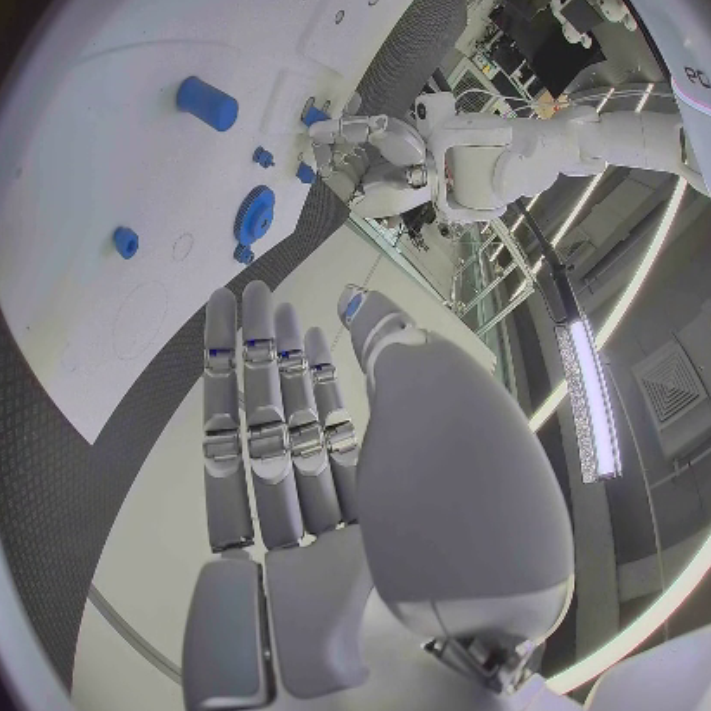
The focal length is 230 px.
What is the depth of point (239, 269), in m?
0.280
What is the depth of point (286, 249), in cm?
42.2
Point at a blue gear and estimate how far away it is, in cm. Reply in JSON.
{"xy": [255, 215], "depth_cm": 21.4}
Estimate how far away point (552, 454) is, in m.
2.049
